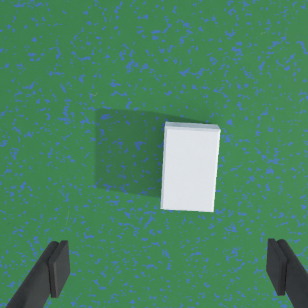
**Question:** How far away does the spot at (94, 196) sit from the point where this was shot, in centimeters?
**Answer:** Looks like 24.0 centimeters.

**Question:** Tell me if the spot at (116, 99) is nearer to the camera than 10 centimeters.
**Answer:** Nope

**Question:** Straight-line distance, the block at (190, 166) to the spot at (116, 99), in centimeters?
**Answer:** They're about 5.9 centimeters apart.

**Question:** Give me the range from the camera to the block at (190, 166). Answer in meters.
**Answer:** Looks like 0.211 meters.

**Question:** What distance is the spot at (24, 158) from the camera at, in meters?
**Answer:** Roughly 0.236 meters from the viewpoint.

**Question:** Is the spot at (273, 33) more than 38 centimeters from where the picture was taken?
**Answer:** Nope

